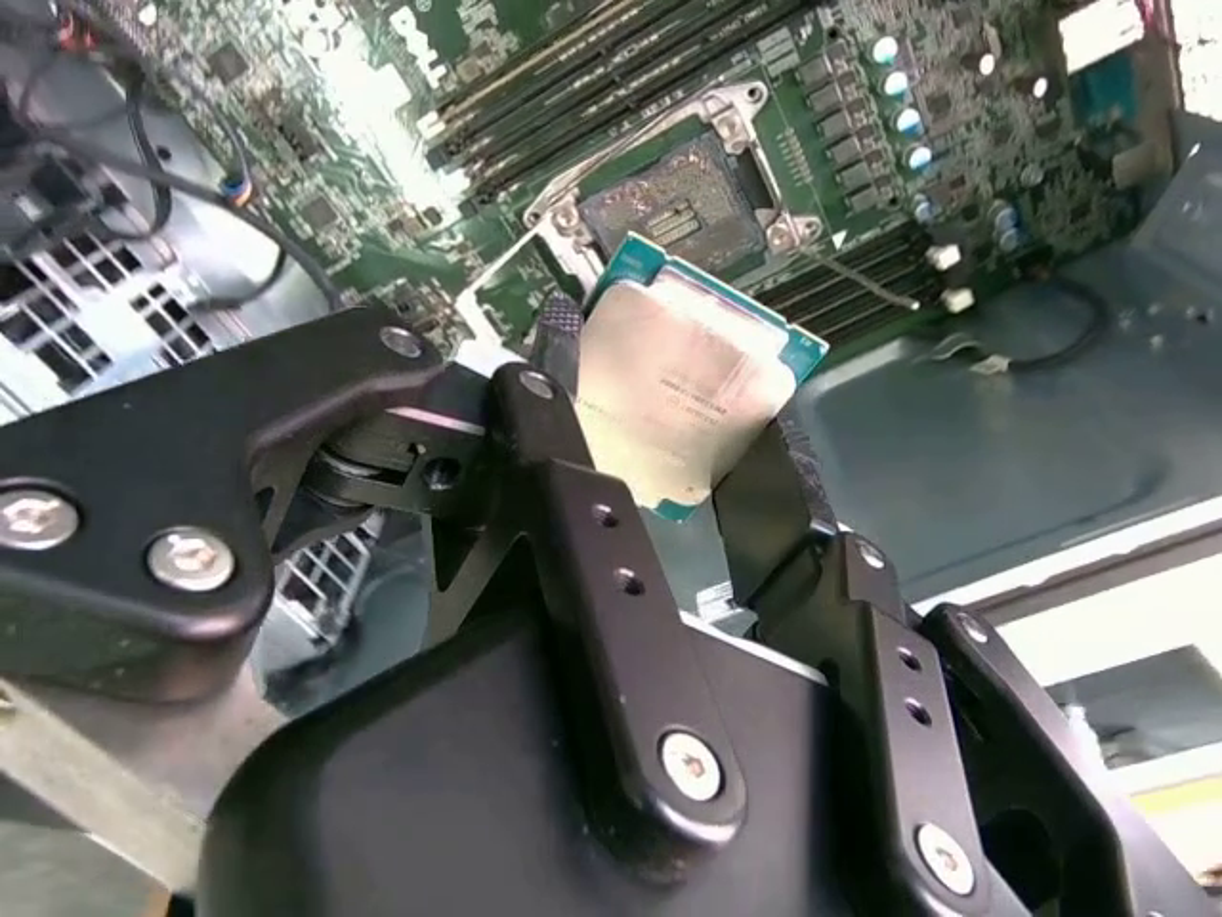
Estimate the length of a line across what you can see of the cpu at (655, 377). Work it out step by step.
True size ≈ 4.0 cm
Edges: (581, 334), (755, 436)
Apparent size = √((755 - 581)² + (436 - 334)²) = 202 px
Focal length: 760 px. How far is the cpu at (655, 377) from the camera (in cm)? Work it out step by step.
Depth = focal length · true size / apparent size = 760 · 4.0 / 202 = 15.0 cm
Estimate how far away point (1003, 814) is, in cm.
9.2
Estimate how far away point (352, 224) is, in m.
0.304
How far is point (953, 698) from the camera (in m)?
0.104
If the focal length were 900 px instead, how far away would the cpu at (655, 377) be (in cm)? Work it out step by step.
Depth = focal length · true size / apparent size = 900 · 4.0 / 202 = 17.8 cm
